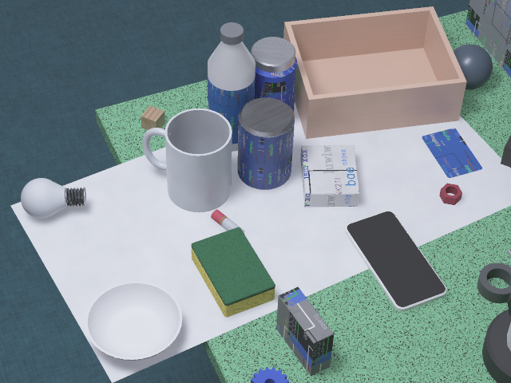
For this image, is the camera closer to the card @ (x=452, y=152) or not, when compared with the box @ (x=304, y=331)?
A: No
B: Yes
A
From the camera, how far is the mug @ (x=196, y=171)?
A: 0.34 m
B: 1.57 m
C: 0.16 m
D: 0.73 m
B
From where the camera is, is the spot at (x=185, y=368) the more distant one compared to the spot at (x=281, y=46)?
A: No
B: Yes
B
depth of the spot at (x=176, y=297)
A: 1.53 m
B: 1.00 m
A
